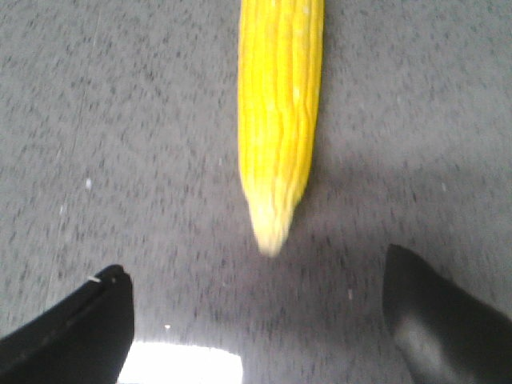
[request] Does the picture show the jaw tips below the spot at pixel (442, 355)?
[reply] Nope.
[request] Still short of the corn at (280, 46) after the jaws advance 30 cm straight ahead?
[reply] Nope.
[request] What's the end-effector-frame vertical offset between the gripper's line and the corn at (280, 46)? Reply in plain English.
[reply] Shift 6.5 cm up to line up.
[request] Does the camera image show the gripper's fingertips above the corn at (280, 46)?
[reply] Nope.
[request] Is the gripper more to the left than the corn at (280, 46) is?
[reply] Yep.
